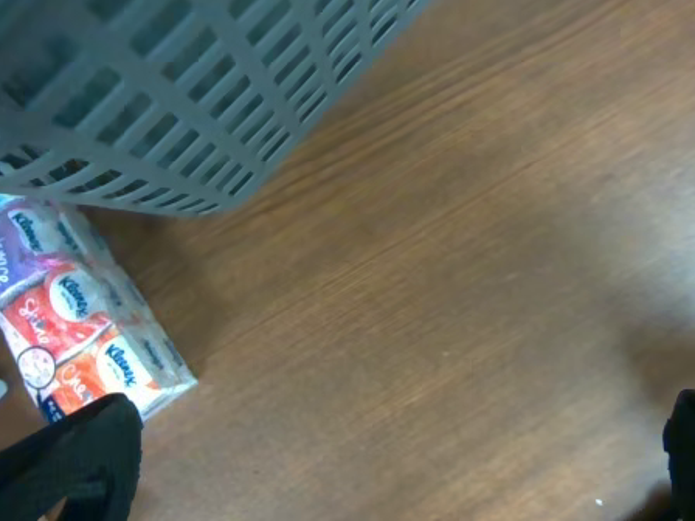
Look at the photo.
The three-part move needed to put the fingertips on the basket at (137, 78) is four inches to the left, two inches up and five inches forward.
